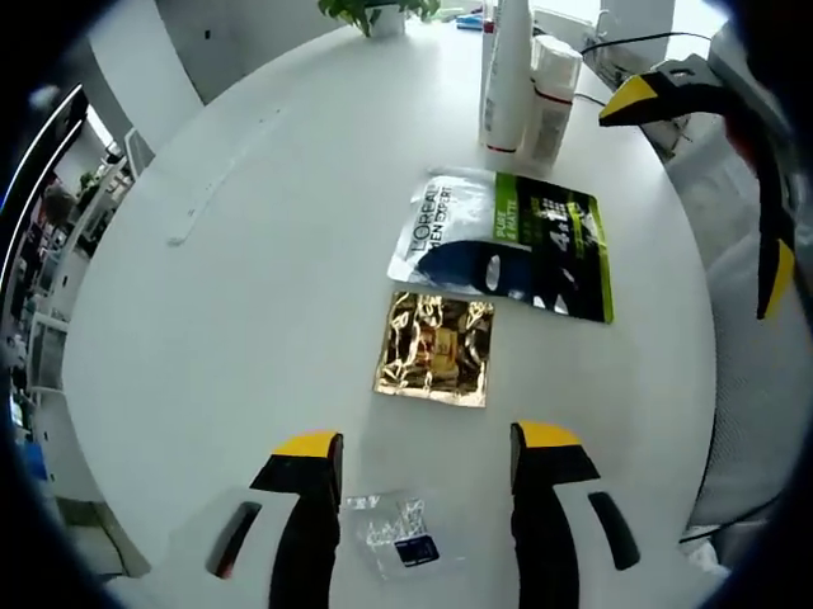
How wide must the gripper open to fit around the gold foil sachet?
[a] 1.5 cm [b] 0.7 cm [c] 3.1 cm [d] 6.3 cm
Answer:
[d] 6.3 cm
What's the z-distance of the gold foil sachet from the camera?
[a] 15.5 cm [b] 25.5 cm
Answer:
[a] 15.5 cm
